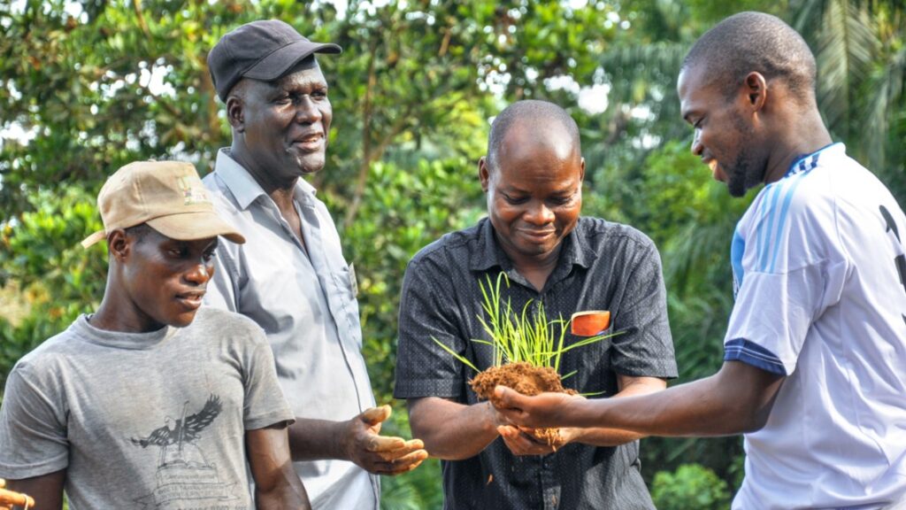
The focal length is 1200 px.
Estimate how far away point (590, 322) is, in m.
3.93
